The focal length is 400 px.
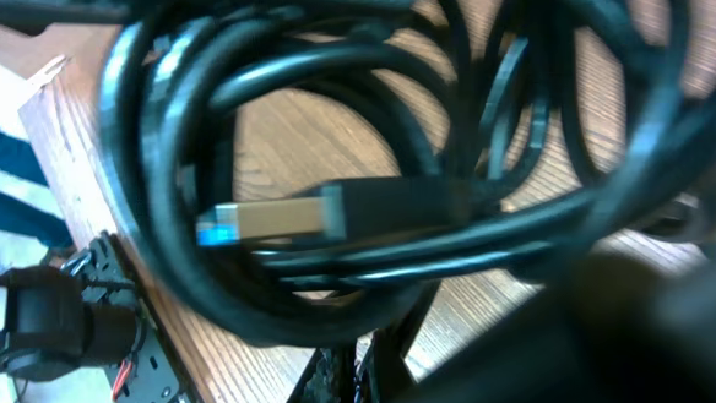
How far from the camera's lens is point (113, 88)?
5.7 cm

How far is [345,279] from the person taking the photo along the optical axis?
7.1 centimetres

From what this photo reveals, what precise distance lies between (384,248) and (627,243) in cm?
35.7

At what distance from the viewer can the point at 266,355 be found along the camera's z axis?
0.409m

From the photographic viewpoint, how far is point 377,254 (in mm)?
68

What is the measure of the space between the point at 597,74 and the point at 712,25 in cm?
11.1

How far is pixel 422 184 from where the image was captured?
0.064m

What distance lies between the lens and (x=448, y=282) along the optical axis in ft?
1.232

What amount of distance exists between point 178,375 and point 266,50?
0.445 m

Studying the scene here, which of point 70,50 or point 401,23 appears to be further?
point 70,50

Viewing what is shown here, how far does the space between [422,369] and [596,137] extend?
10.81 inches

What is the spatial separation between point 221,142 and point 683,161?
0.218ft

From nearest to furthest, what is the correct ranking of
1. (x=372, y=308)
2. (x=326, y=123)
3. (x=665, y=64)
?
1. (x=665, y=64)
2. (x=372, y=308)
3. (x=326, y=123)

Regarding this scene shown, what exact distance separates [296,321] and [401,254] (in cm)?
2.2

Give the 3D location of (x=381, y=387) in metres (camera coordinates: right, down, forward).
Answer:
(0.004, 0.031, 0.065)

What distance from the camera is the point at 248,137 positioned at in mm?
522

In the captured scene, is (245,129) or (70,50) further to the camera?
(70,50)

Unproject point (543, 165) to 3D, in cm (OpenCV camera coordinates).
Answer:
(18.2, -3.5, 38.4)

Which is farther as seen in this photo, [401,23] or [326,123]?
[326,123]

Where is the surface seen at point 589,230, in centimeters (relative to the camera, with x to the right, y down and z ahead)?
(3.6, 0.5, 6.1)

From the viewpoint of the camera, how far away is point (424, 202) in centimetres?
6.5

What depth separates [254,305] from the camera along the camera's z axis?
64 millimetres

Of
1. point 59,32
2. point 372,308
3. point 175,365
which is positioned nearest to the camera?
point 372,308
